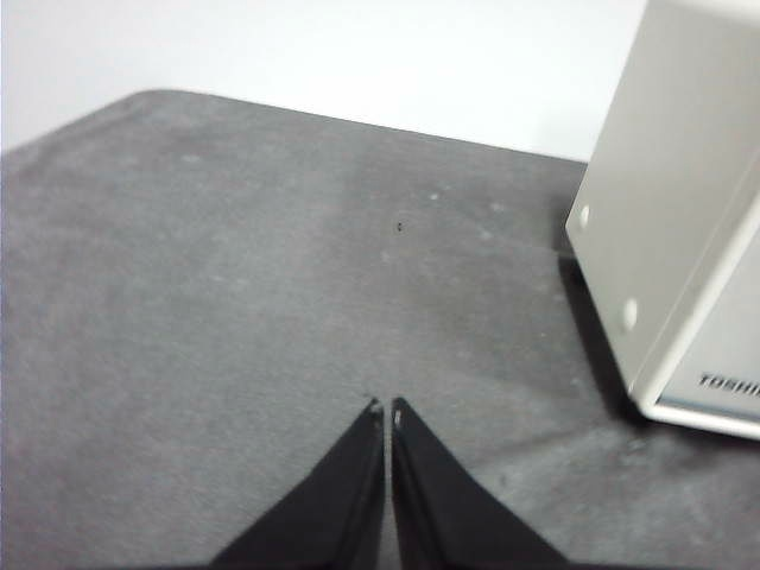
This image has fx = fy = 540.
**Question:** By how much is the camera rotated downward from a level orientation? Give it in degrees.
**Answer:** roughly 33 deg

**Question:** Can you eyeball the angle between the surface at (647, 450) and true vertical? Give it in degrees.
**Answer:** roughly 90 deg

